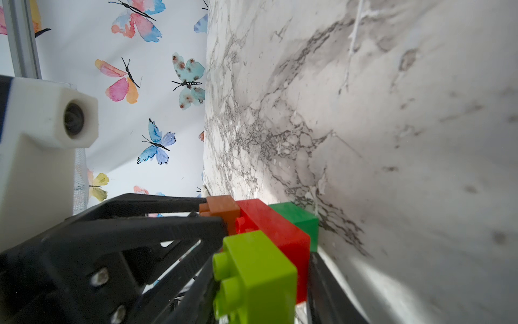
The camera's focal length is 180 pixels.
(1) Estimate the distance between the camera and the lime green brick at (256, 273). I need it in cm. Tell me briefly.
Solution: Estimated at 6.2cm.
